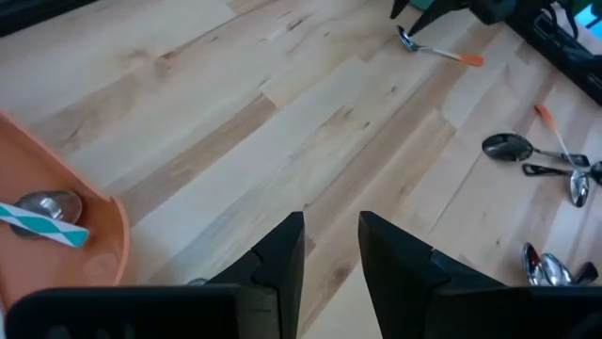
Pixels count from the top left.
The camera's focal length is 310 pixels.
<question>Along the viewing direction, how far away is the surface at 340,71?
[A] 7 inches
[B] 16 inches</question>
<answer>[B] 16 inches</answer>
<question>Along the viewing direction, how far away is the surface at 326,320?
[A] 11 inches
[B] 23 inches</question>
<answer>[A] 11 inches</answer>
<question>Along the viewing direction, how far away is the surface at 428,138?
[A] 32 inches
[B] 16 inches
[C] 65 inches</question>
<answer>[B] 16 inches</answer>
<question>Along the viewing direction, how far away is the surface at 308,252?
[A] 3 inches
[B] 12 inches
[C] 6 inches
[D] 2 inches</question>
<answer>[B] 12 inches</answer>
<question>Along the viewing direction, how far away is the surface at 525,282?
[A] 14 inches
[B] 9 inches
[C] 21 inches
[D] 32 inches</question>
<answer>[A] 14 inches</answer>
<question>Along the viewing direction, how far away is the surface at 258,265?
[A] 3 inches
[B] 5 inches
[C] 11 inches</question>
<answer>[A] 3 inches</answer>
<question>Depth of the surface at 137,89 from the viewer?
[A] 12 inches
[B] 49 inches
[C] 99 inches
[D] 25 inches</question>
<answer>[A] 12 inches</answer>
